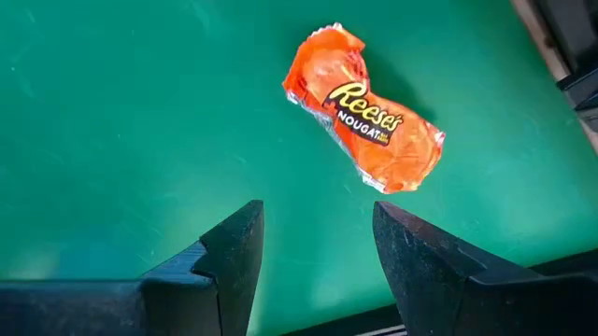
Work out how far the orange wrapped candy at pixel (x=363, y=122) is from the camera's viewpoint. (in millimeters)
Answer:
The depth is 112 millimeters.
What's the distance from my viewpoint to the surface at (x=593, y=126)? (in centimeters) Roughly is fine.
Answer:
It's roughly 10 centimeters from the lens.
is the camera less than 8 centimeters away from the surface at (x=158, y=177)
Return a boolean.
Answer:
false
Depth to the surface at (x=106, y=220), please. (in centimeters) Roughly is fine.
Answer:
22 centimeters or so.
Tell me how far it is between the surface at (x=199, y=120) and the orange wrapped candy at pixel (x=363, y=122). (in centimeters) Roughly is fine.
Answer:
Looks like 8 centimeters.
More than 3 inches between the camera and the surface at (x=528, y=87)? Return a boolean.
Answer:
true
